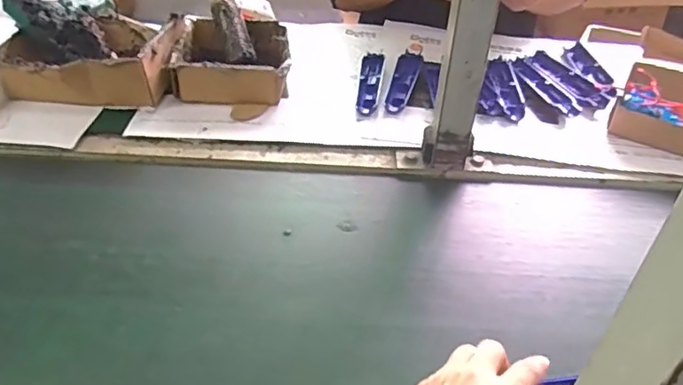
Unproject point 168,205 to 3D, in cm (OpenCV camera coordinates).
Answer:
(-19.6, 1.5, 63.9)

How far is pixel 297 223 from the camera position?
62.0 cm

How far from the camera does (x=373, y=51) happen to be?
36.38 inches

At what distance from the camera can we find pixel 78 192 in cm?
66.1

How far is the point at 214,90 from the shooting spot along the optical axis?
0.768 m

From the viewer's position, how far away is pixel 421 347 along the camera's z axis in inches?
20.27

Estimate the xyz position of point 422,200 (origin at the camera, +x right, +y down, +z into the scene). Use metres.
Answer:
(0.097, 0.010, 0.675)

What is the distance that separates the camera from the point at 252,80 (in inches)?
30.31

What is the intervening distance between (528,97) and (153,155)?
537 millimetres

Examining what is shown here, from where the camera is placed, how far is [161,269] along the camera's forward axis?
0.567 meters

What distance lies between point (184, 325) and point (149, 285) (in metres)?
0.067

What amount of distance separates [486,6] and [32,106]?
22.90 inches

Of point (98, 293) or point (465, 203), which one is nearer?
point (98, 293)

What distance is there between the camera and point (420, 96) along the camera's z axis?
2.736 feet

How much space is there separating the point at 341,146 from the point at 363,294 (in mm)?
240

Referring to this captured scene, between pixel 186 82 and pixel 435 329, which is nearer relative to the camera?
pixel 435 329

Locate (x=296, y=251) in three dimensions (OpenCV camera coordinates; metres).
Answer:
(-0.047, 0.062, 0.589)

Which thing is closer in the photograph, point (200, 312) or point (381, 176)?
point (200, 312)

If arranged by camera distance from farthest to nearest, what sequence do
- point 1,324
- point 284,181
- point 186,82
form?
point 186,82
point 284,181
point 1,324

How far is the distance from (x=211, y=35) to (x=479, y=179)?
50.3 centimetres

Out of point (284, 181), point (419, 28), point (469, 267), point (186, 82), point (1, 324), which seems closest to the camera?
point (1, 324)

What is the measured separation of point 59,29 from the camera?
0.769 metres

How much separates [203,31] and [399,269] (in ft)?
1.811
